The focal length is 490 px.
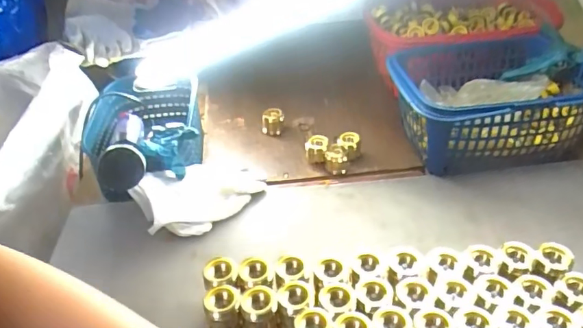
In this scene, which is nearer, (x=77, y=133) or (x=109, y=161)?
(x=109, y=161)

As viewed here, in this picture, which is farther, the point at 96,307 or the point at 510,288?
the point at 510,288

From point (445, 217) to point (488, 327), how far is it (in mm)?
187

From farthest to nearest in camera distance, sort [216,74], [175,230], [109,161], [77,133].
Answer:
[216,74], [77,133], [175,230], [109,161]

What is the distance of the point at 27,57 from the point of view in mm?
742

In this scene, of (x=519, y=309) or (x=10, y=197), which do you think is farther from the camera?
(x=10, y=197)

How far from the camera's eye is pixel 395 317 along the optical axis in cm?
40.5

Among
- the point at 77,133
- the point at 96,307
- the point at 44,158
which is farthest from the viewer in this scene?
the point at 77,133

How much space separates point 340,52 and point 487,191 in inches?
16.86

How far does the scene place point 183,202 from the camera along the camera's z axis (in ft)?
1.873

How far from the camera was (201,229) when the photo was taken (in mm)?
559

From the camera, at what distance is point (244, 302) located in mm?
423

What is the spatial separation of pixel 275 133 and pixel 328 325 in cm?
36.4

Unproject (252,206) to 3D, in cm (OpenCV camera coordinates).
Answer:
(-4.7, 5.1, 59.2)

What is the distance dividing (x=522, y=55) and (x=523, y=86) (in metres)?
0.078

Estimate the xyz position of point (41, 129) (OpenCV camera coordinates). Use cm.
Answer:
(-31.6, -4.4, 61.4)

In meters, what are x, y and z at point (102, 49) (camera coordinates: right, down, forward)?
(-0.306, -0.186, 0.783)

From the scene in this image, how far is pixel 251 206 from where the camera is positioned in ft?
1.945

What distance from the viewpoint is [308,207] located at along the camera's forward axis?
1.964ft

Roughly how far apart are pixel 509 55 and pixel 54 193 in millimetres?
651

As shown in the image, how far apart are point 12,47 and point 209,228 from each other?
0.479m

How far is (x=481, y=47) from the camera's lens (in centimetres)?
70.6

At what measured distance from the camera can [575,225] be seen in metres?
0.549
